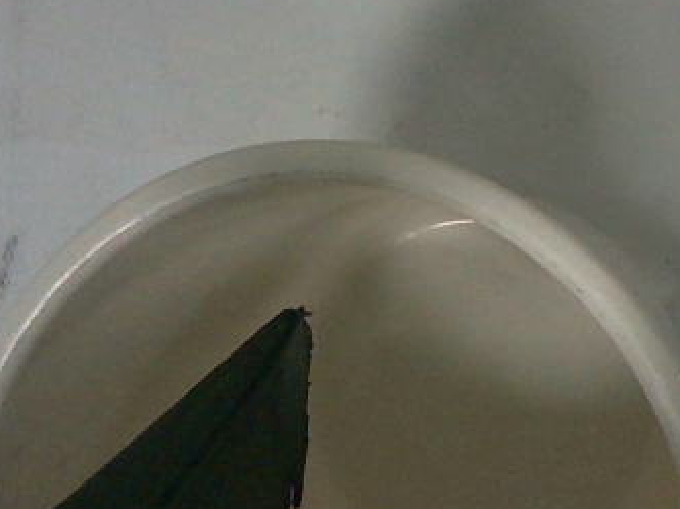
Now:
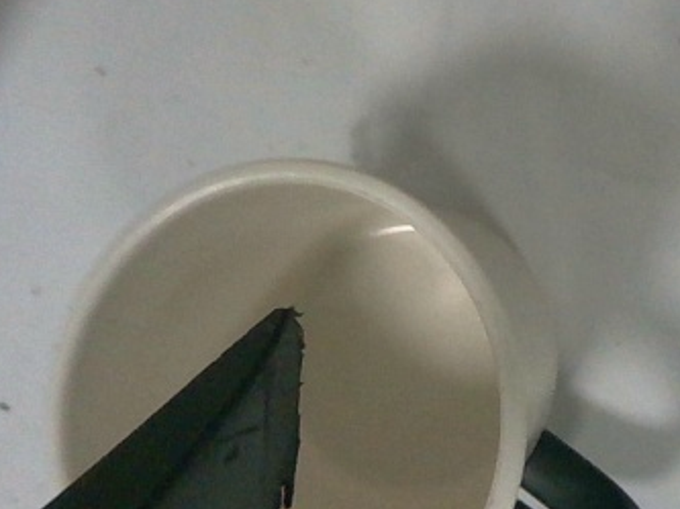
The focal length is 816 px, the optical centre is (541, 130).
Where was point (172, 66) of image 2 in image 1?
out of view
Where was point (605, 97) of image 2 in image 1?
[214, 56]
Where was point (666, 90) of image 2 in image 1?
[282, 28]
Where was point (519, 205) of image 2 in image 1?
hidden
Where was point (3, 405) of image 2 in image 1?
out of view
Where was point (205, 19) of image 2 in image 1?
out of view
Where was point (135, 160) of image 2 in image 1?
out of view
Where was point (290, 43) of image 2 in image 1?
out of view
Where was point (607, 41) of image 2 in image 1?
out of view
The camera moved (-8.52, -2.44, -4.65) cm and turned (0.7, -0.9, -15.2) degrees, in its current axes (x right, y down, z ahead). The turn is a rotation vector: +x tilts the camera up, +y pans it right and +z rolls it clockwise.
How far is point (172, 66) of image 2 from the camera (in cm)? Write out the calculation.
In image 1: out of view, so can't triangulate
Depth ≈ 26.0 cm
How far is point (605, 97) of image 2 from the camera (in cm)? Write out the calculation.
In image 1: (214, 56)
Lens distortion: small
Corrected for the turn = (214, 56) rotated by (-0.7, 0.9, 15.2) degrees = (258, -14)
Shift in x = 258 - 605 = -347 px
Pixels from centre = 258 - 541 = -283 px
Depth = (focal length · move right - pixels from centre · move ahead) / shift = (816 · (-8.52) - (-283) · (-4.65)) / (-347) = (-6952.32 - 1315.95) / (-347) = -8268.27 / (-347) = 23.8 cm
